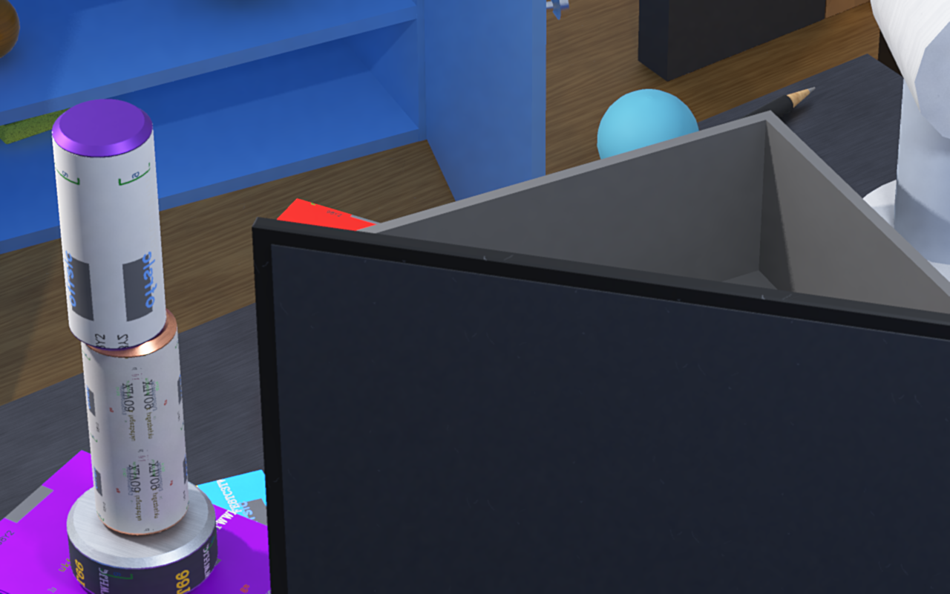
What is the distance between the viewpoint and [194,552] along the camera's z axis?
2063 millimetres

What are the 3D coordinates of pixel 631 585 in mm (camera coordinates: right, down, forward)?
(73, 134, 1699)

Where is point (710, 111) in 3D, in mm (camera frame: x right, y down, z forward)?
(267, -210, 4138)

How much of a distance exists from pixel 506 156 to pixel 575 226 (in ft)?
4.711

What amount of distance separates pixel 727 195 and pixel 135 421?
0.486m

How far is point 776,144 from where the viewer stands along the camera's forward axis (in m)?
2.300

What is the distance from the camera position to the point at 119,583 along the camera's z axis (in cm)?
205.9

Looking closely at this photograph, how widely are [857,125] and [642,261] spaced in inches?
10.55

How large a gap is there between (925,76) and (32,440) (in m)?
0.589

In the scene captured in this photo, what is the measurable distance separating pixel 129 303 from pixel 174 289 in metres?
1.909

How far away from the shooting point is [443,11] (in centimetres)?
389.8

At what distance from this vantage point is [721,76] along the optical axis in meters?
4.198

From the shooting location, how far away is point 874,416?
5.274 feet

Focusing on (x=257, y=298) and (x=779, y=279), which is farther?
(x=779, y=279)

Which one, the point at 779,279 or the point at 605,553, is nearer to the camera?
the point at 605,553

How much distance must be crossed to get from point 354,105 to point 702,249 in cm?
181.5

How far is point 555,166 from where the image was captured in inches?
159.47

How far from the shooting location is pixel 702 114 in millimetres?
4134

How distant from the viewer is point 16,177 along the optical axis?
4010 mm

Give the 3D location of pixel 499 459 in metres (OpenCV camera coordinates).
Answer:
(0.011, 0.075, 1.675)
